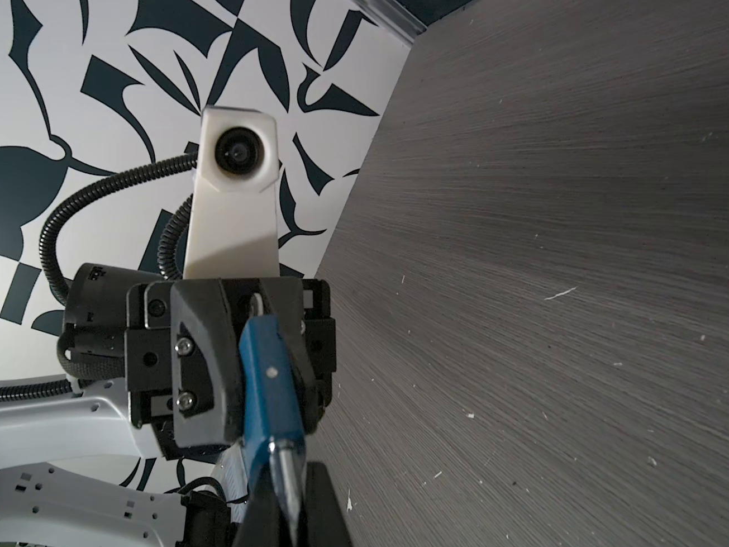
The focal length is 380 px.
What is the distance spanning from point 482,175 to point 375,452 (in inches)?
11.92

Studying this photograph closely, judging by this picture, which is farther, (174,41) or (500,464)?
(174,41)

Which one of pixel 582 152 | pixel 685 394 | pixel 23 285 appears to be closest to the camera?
pixel 685 394

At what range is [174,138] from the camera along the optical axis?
1.942 feet

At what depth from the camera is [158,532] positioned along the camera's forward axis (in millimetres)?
375

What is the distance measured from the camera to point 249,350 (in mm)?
107

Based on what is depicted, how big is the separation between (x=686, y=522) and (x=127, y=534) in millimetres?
443

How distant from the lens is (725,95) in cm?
29.0

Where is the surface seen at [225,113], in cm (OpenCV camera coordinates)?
(-6.0, -6.3, 15.0)

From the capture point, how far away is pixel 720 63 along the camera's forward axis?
0.300 m

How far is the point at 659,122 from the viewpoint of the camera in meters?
0.315

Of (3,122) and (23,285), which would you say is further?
(23,285)

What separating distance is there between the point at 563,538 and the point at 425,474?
116mm

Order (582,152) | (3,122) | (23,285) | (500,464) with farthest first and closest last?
(23,285), (3,122), (582,152), (500,464)

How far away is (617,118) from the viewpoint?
0.341m

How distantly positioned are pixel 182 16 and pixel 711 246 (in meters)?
0.690

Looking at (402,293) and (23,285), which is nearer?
(402,293)

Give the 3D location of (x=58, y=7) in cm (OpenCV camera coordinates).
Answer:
(-45.4, -37.3, 47.7)

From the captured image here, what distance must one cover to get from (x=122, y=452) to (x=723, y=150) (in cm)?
45.0

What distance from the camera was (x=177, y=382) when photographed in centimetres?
14.5

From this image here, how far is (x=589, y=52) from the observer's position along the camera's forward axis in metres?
0.386

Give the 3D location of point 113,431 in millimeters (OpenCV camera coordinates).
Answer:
(-187, 111, 251)

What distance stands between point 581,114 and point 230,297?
0.355m
